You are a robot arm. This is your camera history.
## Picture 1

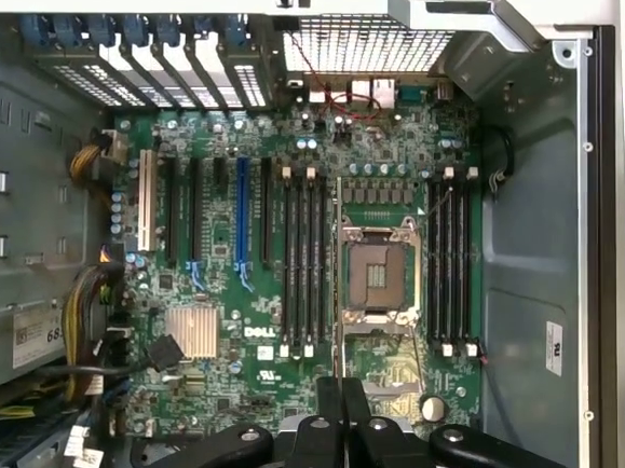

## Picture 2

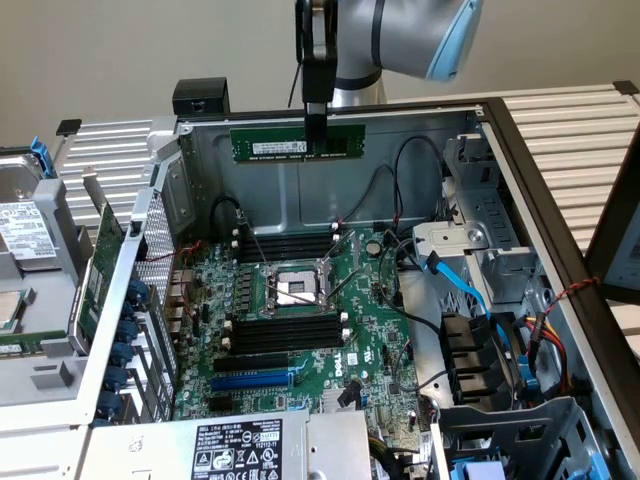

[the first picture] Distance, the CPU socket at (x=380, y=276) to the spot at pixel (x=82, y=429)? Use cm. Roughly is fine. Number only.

26

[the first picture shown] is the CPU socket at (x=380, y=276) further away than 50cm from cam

nope

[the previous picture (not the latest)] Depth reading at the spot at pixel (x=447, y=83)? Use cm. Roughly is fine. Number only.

35

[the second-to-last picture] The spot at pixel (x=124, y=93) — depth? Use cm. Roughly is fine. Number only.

33

